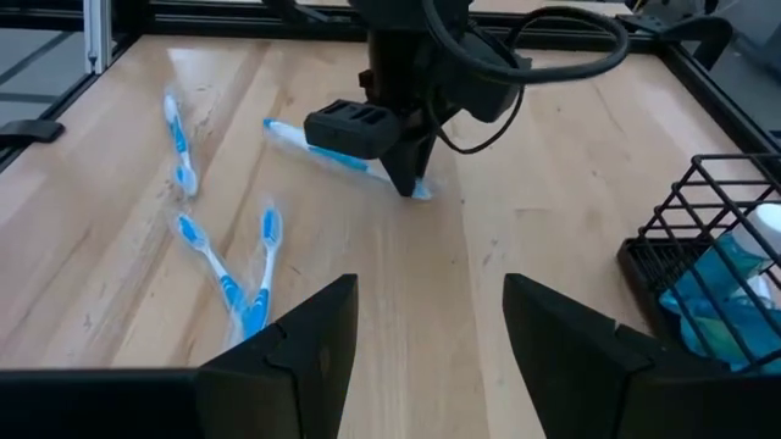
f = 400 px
Operator: Of the two sideways gaps around the white cap near (745,238), is the gap to the left border the smaller one?
Robot: no
Operator: Would a leftward sideways sweep of the gripper, in the camera's view, be the direction that could clip the white cap near (745,238)?
Robot: no
